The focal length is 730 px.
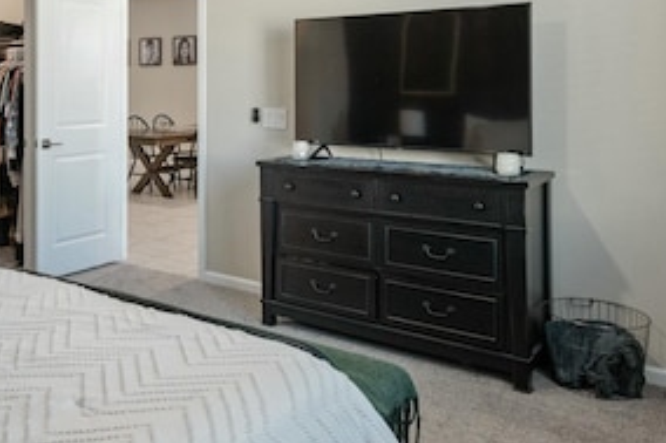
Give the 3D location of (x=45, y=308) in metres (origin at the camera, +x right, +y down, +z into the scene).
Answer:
(-0.79, 0.24, 1.92)

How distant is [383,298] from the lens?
363cm

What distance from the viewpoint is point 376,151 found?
4111mm

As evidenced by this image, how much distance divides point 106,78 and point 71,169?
2.38ft

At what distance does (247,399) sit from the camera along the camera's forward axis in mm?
1464

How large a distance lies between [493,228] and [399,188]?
44cm

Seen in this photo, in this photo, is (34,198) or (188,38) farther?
(188,38)

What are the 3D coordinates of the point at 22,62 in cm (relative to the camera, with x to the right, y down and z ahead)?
(-224, -115, 487)

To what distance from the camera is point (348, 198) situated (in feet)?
12.0

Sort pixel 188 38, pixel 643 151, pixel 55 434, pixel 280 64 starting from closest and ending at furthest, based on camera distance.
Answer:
pixel 55 434
pixel 643 151
pixel 280 64
pixel 188 38

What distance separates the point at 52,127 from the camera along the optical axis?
4.43 meters

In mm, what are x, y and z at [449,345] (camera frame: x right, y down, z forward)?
(475, 534, 3502)

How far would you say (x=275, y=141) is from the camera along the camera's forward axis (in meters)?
4.42

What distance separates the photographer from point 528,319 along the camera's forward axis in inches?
133

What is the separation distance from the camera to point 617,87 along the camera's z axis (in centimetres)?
352

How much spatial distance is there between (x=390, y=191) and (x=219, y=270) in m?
1.61

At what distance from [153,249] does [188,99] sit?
13.0 ft

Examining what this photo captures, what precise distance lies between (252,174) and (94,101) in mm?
1268

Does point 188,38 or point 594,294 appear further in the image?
point 188,38

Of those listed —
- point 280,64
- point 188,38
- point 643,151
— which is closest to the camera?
point 643,151

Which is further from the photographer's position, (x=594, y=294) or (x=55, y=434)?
(x=594, y=294)

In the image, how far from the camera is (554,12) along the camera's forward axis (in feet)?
11.8

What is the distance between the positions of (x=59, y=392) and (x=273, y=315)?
2.59m
